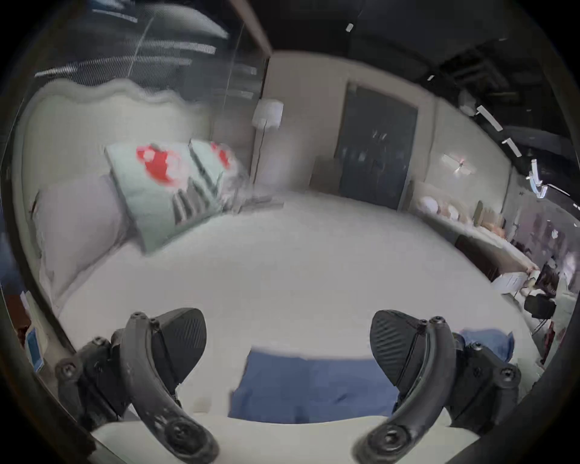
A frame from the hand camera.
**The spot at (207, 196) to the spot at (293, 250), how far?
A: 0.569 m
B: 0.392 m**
B

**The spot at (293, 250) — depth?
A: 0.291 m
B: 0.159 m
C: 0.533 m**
C

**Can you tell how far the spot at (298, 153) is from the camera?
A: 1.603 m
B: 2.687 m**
B

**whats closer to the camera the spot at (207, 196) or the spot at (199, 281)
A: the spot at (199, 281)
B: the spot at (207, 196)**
A

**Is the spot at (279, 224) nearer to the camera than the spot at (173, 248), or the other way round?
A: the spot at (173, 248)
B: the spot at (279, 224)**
A

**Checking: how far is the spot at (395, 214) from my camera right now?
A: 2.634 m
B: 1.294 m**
B

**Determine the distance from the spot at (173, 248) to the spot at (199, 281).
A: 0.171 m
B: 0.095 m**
A

